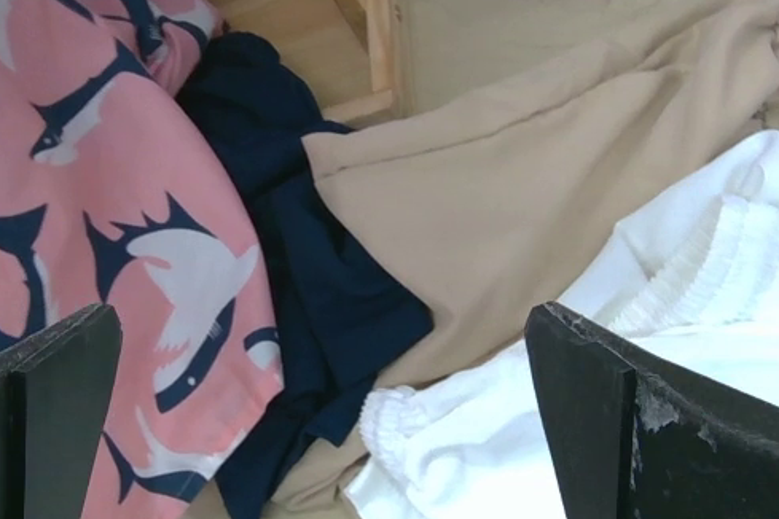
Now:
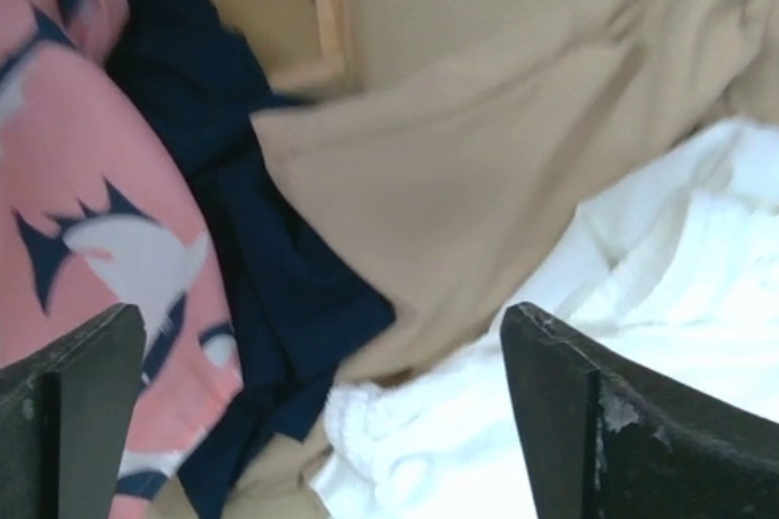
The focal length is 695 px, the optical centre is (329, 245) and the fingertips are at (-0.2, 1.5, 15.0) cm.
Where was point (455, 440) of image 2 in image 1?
[485, 435]
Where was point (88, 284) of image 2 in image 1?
[144, 288]
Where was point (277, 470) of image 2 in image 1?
[315, 479]
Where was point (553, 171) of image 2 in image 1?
[591, 188]
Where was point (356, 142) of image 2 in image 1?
[399, 159]
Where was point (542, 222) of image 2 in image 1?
[580, 236]
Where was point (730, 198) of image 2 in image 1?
[763, 200]
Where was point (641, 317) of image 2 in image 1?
[675, 319]
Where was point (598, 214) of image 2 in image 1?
[635, 229]
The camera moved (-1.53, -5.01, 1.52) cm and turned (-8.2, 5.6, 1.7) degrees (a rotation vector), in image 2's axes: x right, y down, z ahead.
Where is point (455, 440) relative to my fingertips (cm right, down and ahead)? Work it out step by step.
In image 1: (485, 435)
Lens distortion: small
With the camera's turn undone = (485, 435) rotated by (8.2, -5.6, -1.7) degrees = (415, 326)
Parallax in y = 326 - 440 = -114 px
Pixels from centre = 326 - 245 = 81 px
Depth = (focal length · move down - pixels from centre · move ahead) / parallax = (695 · (-5.01) - 81 · 1.52) / (-114) = (-3481.95 - 123.12) / (-114) = -3605.07 / (-114) = 31.6 cm
Right of the camera = (x - centre x) · depth / focal length = (455 - 329) · 31.6 / 695 = 5.7 cm
Down from the camera = (y - centre y) · depth / focal length = (440 - 245) · 31.6 / 695 = 8.9 cm
Offset = (right, down, depth) - fingertips = (5.7, 8.9, 31.6) - (-0.2, 1.5, 15.0) = (5.9, 7.4, 16.6) cm
If I closed now, would that point be between the fingertips? no
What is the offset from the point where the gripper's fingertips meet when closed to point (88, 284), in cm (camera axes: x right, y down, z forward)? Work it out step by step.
In image 1: (144, 288)
Lens distortion: small
With the camera's turn undone = (144, 288) rotated by (8.2, -5.6, -1.7) degrees = (69, 195)
Parallax in y = 195 - 284 = -89 px
Pixels from centre = 195 - 245 = -50 px
Depth = (focal length · move down - pixels from centre · move ahead) / parallax = (695 · (-5.01) - (-50) · 1.52) / (-89) = (-3481.95 - (-76)) / (-89) = -3405.95 / (-89) = 38.3 cm
Right of the camera ≈ -13.4 cm
Down from the camera ≈ 2.1 cm
Offset = (right, down, depth) - fingertips = (-13.4, 2.1, 38.3) - (-0.2, 1.5, 15.0) = (-13.2, 0.6, 23.3) cm
If I closed now, would that point be between the fingertips? no
